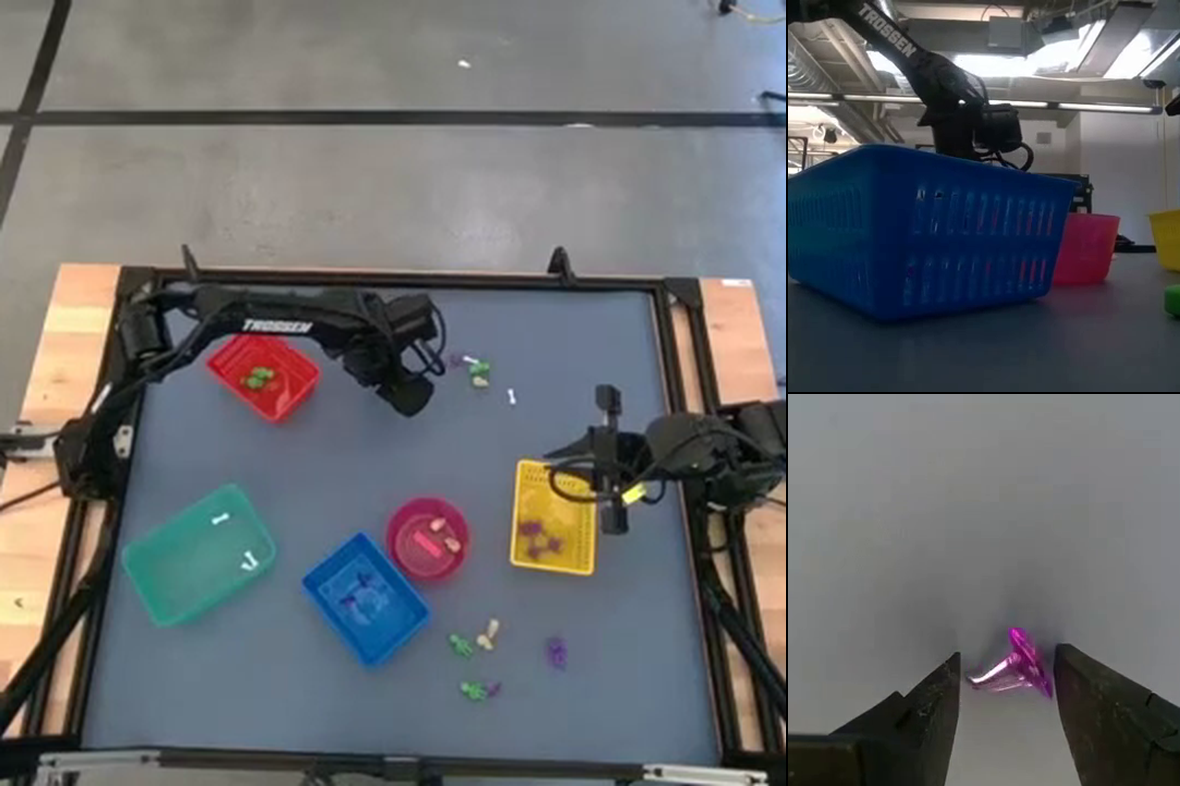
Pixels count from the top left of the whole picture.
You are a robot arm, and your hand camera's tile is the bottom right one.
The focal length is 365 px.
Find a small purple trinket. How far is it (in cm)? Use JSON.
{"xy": [1014, 669], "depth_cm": 10.2}
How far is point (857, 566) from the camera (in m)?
0.10
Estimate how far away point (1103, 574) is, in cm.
9.9
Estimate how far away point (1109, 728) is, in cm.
7.0
